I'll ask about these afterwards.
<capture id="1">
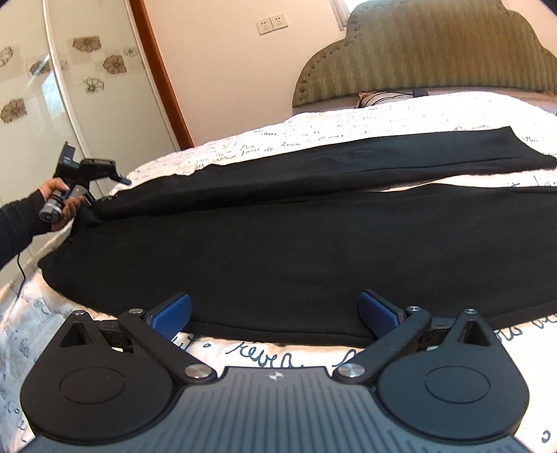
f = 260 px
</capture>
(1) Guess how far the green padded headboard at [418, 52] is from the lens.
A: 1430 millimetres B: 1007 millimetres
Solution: B
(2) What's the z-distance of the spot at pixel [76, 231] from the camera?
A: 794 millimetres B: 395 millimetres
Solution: B
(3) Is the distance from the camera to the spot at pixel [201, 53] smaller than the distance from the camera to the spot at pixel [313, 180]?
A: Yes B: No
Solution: B
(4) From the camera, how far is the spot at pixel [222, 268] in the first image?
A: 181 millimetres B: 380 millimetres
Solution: A
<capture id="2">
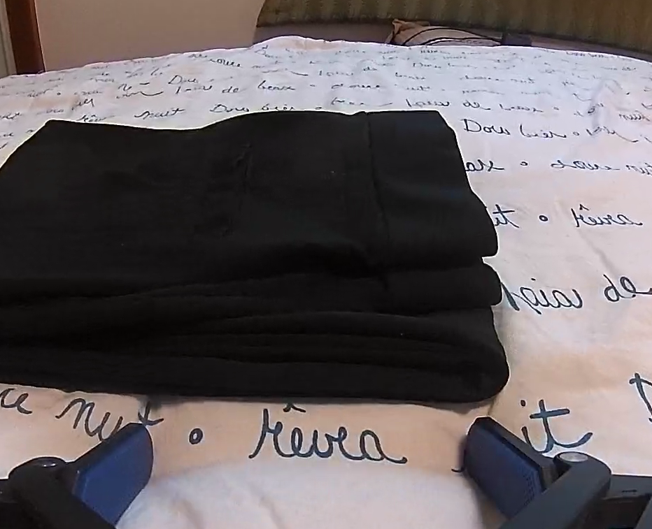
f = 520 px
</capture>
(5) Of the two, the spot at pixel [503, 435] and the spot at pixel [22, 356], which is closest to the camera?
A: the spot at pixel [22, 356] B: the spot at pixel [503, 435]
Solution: B
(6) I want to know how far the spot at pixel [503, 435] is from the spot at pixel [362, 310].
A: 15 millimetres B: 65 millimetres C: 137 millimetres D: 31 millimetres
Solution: B
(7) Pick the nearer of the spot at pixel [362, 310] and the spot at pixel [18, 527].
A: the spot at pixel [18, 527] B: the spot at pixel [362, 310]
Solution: A
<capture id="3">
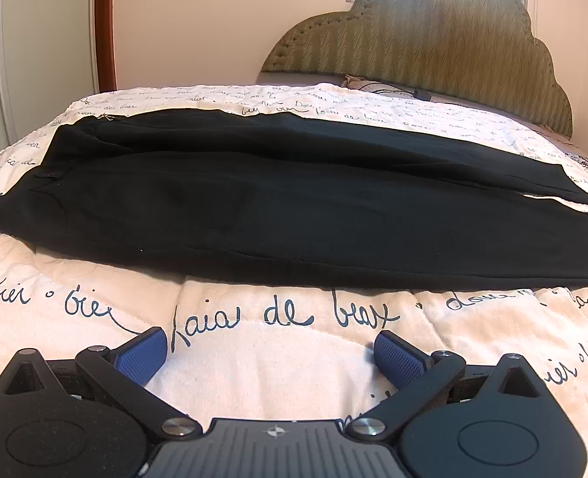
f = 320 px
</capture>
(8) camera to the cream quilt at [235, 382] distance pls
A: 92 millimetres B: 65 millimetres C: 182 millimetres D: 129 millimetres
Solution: D
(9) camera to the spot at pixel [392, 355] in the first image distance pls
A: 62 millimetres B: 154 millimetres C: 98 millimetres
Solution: A
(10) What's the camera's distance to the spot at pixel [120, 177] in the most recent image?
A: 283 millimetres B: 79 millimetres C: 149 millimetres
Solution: A
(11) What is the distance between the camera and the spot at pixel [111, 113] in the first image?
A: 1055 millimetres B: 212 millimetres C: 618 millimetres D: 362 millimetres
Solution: A
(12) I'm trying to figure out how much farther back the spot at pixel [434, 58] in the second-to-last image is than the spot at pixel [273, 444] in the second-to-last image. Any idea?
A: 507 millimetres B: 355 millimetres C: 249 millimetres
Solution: A
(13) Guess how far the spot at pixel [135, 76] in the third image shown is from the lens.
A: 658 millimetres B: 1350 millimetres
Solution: B
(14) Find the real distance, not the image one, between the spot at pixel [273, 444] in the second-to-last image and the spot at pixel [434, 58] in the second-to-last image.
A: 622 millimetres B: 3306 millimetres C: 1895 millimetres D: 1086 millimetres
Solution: A
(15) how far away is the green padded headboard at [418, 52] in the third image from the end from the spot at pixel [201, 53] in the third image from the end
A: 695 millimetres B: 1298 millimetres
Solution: B
